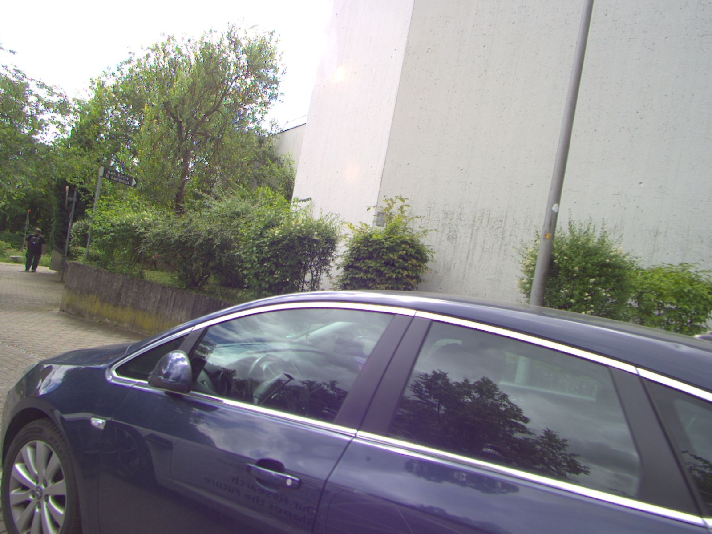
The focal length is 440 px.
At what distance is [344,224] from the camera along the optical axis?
753 cm

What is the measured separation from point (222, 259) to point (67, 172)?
18.5ft

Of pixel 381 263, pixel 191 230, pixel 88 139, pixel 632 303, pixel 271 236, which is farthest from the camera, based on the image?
pixel 88 139

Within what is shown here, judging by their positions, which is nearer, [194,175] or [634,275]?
[634,275]

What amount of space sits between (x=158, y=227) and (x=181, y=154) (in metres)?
5.39

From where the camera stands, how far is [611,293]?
4737mm

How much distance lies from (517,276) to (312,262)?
2893mm

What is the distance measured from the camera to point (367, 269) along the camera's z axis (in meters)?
5.92

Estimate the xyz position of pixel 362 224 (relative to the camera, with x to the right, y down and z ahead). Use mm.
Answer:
(90, -643, 6962)

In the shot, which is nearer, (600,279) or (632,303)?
(600,279)

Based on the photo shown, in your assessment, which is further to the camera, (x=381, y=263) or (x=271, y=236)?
(x=271, y=236)

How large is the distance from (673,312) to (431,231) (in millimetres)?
2900

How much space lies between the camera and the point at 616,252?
4670mm

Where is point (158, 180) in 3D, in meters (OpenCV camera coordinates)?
(-5.15, -2.16, 11.27)

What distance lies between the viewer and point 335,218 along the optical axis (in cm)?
795

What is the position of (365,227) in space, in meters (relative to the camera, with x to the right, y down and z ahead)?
(0.13, -0.55, 6.40)

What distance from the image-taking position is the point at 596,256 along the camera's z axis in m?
4.63

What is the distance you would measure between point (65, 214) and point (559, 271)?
19698 mm

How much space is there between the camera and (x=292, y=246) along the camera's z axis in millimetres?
6123

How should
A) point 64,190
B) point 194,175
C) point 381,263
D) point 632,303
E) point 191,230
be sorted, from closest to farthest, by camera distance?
1. point 632,303
2. point 381,263
3. point 191,230
4. point 194,175
5. point 64,190

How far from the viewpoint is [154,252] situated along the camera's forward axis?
25.4 feet

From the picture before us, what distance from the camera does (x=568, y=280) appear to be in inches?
186

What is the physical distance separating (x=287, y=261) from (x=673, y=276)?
458 centimetres
